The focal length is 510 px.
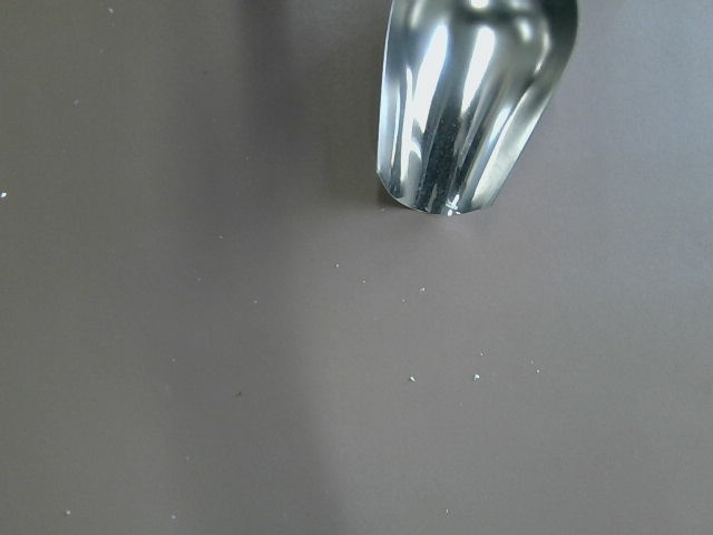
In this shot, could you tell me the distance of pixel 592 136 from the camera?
31.0 centimetres

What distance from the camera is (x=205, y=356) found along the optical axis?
0.315 metres

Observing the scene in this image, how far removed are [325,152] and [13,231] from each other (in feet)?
0.633

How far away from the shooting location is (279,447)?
0.320 metres

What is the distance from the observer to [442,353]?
31.8 centimetres

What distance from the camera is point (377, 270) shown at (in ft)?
1.028

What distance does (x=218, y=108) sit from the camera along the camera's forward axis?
0.305 metres

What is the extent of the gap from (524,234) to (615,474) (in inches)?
6.42

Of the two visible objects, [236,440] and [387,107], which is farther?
[236,440]

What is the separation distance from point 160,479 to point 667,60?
0.401 m

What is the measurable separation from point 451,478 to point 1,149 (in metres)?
0.338

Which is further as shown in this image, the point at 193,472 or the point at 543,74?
the point at 193,472

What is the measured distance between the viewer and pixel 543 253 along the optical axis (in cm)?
31.4

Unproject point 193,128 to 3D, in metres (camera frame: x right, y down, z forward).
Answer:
(-0.098, -0.081, 0.306)

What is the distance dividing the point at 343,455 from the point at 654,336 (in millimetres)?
207

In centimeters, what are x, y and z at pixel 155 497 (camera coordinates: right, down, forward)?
(-12.6, 14.4, 32.1)

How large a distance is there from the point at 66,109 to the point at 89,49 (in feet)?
0.124

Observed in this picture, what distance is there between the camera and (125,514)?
0.321 meters

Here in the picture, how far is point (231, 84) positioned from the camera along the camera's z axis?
0.304 metres

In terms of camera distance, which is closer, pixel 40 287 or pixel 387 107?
pixel 387 107

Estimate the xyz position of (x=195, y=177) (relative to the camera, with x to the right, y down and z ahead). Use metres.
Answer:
(-0.097, -0.053, 0.308)
